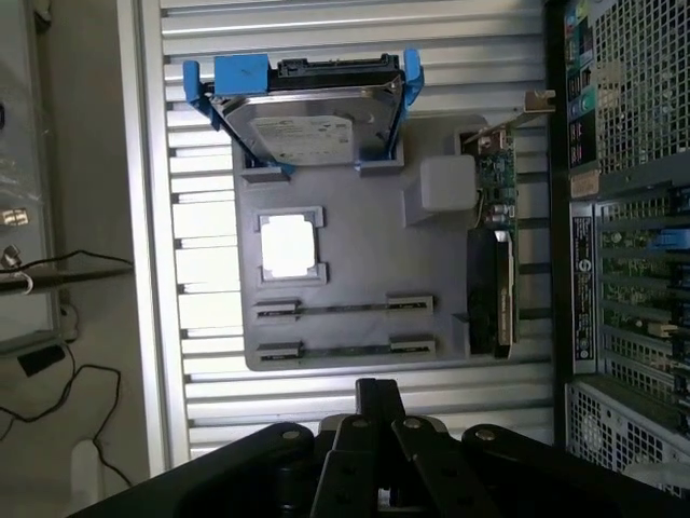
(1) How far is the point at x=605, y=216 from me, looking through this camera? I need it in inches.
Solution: 13.1 inches
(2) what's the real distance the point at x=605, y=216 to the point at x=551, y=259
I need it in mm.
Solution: 52 millimetres
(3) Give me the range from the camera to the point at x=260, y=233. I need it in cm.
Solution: 35.9 centimetres
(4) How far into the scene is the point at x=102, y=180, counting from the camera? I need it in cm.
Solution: 120.4 centimetres
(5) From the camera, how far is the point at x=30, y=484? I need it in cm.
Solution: 127.8 centimetres
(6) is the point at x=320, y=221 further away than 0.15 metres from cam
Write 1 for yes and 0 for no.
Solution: 1
